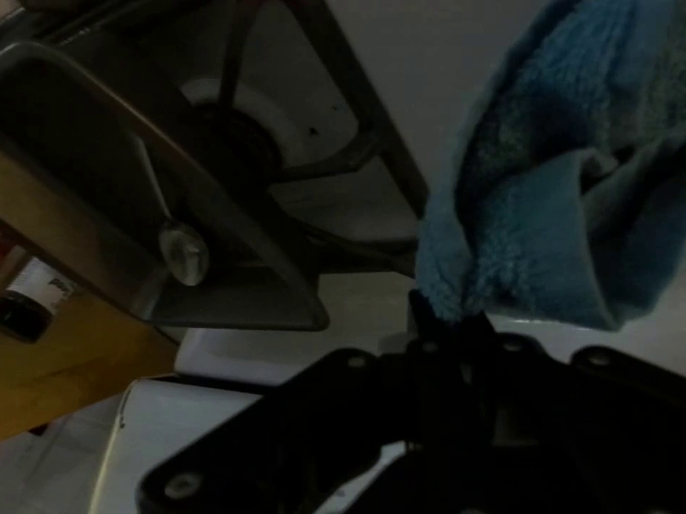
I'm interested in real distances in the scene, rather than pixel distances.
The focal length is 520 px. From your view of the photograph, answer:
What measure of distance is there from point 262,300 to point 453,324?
0.803 feet

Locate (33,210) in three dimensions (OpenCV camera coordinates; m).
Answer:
(-0.228, -0.034, 0.391)

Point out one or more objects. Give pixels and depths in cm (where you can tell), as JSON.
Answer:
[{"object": "cloth", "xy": [533, 235]}, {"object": "spoon", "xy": [184, 253], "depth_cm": 40.4}]

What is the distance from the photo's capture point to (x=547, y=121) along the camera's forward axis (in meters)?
0.129

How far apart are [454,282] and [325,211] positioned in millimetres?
249

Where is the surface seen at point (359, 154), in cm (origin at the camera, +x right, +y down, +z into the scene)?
(0.9, -5.5, 27.9)

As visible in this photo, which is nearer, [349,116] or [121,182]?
[349,116]

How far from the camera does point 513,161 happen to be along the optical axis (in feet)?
0.439

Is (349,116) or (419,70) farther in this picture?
(349,116)

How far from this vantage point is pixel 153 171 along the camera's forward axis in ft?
1.095

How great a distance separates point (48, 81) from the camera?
12.24 inches

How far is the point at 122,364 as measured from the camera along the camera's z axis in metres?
0.568

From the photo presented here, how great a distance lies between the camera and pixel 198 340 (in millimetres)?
527

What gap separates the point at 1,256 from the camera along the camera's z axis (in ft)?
1.578

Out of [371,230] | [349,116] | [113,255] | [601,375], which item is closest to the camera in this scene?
[601,375]

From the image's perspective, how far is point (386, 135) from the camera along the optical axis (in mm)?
286

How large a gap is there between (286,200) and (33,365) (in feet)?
1.020

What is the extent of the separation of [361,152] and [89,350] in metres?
0.398
